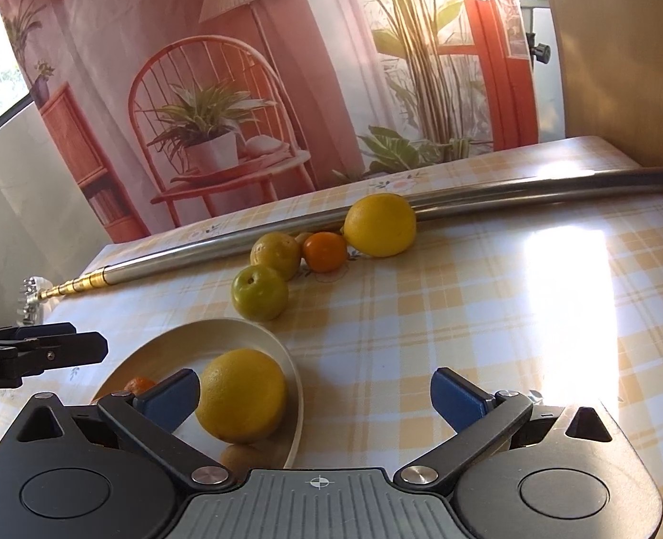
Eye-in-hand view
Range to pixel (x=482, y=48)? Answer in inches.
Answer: About 20.8 in
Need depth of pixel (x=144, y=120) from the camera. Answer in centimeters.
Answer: About 73.0 cm
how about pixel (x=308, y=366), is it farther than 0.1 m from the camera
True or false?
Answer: True
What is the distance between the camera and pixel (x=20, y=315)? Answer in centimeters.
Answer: About 57.5 cm
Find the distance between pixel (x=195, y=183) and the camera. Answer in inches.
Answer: About 33.0 in
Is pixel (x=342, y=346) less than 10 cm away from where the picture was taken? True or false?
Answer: False
